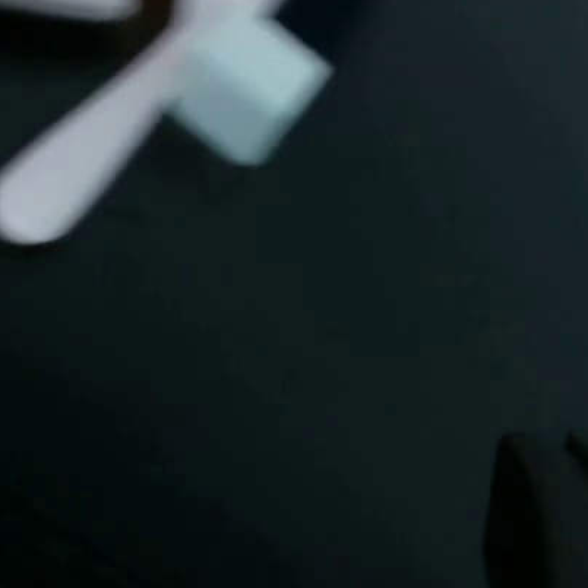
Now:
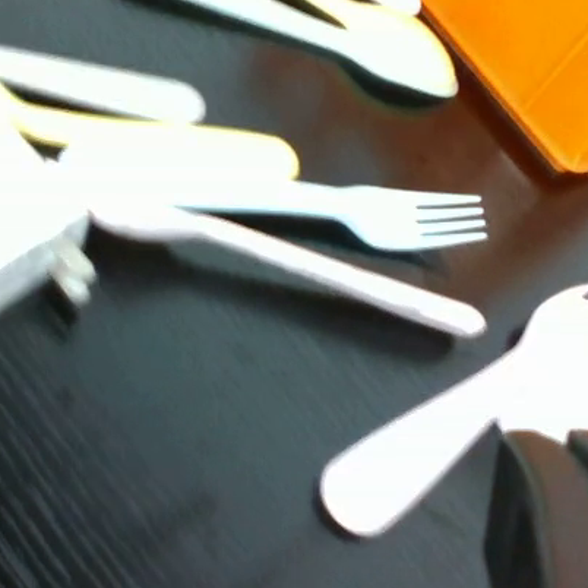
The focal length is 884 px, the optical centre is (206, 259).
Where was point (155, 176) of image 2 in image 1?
out of view
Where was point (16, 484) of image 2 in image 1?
out of view
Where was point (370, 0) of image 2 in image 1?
out of view
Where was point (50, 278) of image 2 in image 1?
out of view
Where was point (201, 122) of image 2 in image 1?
out of view
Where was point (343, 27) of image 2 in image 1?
out of view
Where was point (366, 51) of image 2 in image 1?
out of view
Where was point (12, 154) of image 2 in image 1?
out of view
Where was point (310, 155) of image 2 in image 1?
out of view
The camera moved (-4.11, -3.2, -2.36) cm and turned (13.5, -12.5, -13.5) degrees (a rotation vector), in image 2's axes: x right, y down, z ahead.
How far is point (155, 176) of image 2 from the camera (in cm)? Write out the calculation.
In image 1: out of view, so can't triangulate
Depth: about 31.6 cm
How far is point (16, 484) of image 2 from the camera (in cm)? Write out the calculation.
In image 1: out of view, so can't triangulate
Depth: about 24.8 cm
